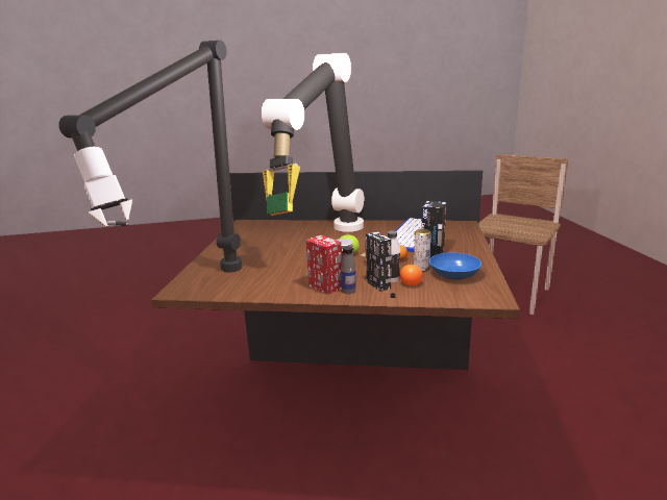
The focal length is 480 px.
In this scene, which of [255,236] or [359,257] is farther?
[255,236]

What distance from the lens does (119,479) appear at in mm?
1785

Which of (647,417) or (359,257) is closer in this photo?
(359,257)

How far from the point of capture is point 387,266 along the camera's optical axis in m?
1.434

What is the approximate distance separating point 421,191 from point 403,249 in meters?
0.495

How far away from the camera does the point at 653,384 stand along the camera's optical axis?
7.154ft

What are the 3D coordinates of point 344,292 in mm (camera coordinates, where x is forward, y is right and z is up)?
(1449, 33, -128)

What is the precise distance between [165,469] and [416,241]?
1.285 m

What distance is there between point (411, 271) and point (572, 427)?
43.57 inches

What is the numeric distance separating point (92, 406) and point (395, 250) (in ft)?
5.380

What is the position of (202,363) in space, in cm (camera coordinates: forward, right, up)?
(248.1, -67.8, -58.6)

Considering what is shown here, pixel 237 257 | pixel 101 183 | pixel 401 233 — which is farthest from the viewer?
pixel 401 233

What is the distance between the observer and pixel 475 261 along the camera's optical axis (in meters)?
1.554

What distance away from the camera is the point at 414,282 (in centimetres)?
145.7

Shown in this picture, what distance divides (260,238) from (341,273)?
0.625m

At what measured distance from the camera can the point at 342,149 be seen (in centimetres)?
184.4

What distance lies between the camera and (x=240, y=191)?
2.158m

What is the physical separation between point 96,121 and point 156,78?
21.3cm

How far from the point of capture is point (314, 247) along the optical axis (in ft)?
4.708

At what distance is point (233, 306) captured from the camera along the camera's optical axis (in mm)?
1433

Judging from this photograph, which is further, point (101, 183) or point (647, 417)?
point (647, 417)

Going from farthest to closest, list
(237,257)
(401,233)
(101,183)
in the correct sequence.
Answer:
(401,233), (237,257), (101,183)

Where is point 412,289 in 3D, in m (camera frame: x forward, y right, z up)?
(1.462, 0.240, -0.119)
